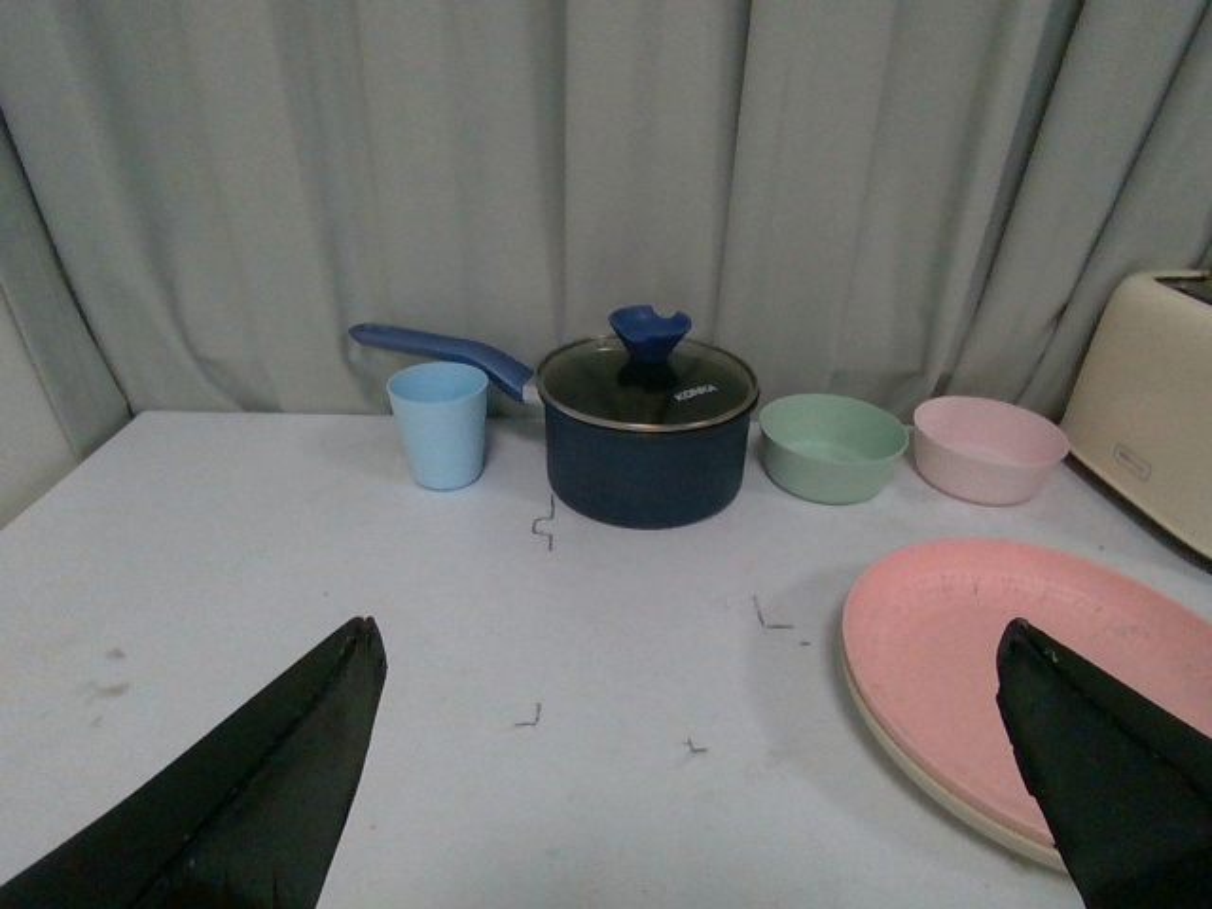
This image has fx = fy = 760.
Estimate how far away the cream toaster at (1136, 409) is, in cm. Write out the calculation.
Actual size ≈ 18.2 cm
Edges: (1136, 275), (1136, 506)
Apparent size = 506 - 275 = 231 px
Distance = focal length × actual size / apparent size = 760 × 18.2 / 231 = 59.9 cm
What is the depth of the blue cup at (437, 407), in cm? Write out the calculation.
Actual size ≈ 10.1 cm
Edges: (437, 362), (437, 489)
Apparent size = 489 - 362 = 127 px
Distance = focal length × actual size / apparent size = 760 × 10.1 / 127 = 60.4 cm
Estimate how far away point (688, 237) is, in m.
0.59
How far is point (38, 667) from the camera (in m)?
0.44
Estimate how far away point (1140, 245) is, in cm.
59.2
